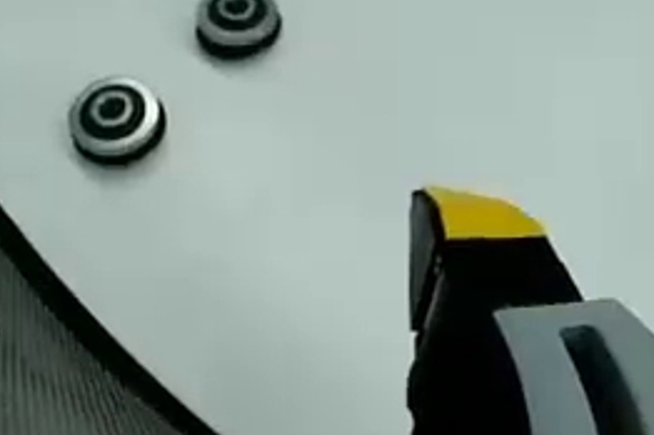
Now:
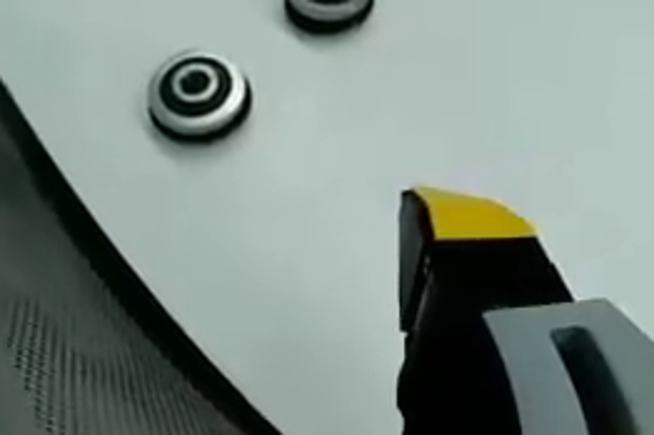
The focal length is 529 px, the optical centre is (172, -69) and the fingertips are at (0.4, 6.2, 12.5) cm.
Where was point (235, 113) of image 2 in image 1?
[151, 136]
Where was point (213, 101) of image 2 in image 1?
[129, 125]
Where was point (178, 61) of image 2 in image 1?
[96, 89]
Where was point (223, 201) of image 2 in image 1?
[145, 217]
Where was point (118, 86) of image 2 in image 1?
[40, 114]
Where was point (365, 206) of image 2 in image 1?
[288, 218]
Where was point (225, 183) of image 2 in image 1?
[146, 201]
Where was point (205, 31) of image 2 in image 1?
[122, 59]
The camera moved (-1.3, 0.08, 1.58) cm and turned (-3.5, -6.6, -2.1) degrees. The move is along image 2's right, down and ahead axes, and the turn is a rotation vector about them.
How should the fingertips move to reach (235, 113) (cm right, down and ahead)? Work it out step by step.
Match in image 1: (151, 136)
Lens distortion: too large to triangulate
Depth by eye ≈ 20.7 cm
Right of the camera ≈ 2.6 cm
Down from the camera ≈ 7.5 cm
Offset = (right, down, depth) - fingertips = (2.6, 7.5, 20.7) - (0.4, 6.2, 12.5) = (2.2, 1.3, 8.2) cm
Would the fingertips close on that exact spot? no
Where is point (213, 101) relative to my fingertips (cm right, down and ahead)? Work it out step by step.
Match in image 1: (129, 125)
Lens distortion: too large to triangulate
Depth by eye ≈ 20.9 cm
Right of the camera ≈ 1.7 cm
Down from the camera ≈ 7.0 cm
Offset = (right, down, depth) - fingertips = (1.7, 7.0, 20.9) - (0.4, 6.2, 12.5) = (1.3, 0.8, 8.4) cm
Would the fingertips close on that exact spot? no
